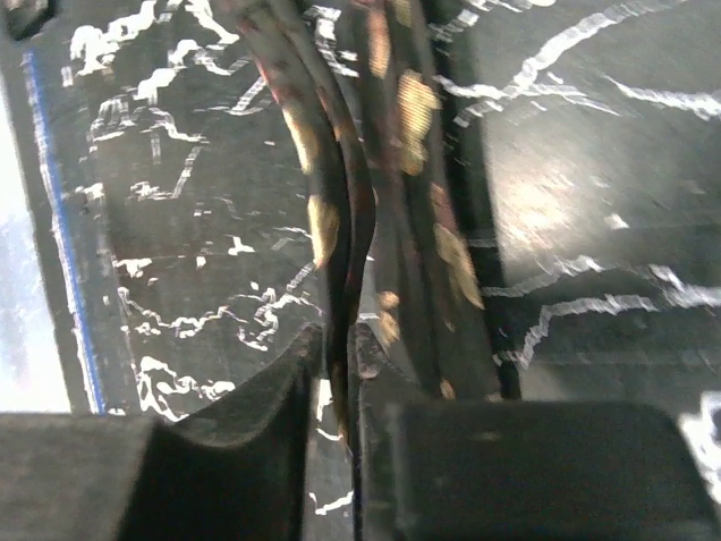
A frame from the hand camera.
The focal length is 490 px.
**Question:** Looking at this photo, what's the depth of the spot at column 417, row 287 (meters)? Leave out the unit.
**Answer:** 0.175

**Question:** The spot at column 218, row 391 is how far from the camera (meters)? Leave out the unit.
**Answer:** 0.274

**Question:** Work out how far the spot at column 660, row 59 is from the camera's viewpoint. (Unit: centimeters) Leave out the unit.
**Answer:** 12.5

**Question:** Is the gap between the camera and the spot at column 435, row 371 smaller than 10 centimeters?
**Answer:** No.

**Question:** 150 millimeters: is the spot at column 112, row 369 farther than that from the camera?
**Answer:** Yes.

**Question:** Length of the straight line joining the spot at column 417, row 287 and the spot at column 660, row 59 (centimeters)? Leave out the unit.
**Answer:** 9.6

